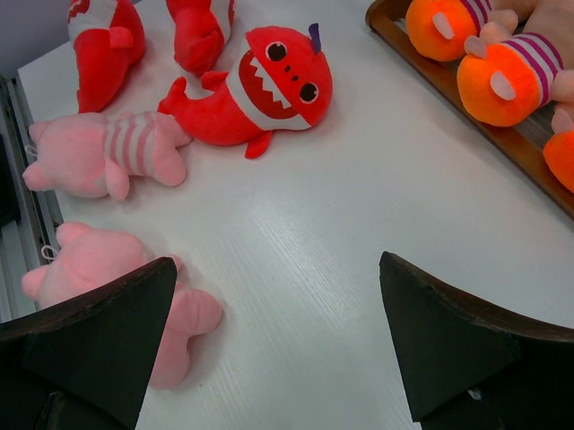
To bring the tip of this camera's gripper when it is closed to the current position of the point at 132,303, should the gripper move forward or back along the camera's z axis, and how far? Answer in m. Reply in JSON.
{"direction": "back", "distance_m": 0.041}

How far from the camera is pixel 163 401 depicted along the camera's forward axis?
33.5 cm

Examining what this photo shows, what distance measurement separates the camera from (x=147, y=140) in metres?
0.404

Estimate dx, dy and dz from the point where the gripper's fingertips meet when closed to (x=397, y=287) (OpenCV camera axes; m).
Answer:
(0.044, 0.005, -0.024)

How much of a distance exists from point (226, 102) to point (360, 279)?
255 millimetres

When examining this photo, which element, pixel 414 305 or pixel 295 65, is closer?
pixel 414 305

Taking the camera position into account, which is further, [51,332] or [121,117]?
[121,117]

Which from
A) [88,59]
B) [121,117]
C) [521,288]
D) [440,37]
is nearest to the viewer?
[521,288]

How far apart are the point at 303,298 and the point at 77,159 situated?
0.307 metres

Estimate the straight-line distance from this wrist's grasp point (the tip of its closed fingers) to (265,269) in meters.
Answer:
0.232

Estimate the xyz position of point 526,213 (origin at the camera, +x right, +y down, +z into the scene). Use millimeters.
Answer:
(237, -4, 350)

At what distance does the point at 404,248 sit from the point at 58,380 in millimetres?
329

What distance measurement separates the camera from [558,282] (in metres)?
0.316

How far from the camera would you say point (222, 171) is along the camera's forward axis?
44.9cm

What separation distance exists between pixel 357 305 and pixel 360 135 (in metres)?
0.208

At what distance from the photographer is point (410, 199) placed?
38.2cm

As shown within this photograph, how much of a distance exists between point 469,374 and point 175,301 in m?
0.279

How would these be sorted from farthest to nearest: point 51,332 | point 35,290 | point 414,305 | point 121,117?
point 121,117 → point 35,290 → point 414,305 → point 51,332

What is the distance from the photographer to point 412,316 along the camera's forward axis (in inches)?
4.36

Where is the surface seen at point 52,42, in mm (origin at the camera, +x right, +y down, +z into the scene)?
(-462, -342, 684)

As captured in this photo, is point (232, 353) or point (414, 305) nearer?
point (414, 305)

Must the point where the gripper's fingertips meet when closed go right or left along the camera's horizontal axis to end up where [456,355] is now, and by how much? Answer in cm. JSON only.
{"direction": "right", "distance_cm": 4.4}

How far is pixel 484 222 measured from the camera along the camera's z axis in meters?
0.355

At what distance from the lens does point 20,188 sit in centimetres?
50.5

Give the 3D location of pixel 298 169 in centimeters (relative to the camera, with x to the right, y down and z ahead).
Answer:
(1.1, -5.8, 42.8)

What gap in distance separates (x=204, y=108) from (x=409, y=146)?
25.0 cm

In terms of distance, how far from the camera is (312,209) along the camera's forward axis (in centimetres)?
40.0
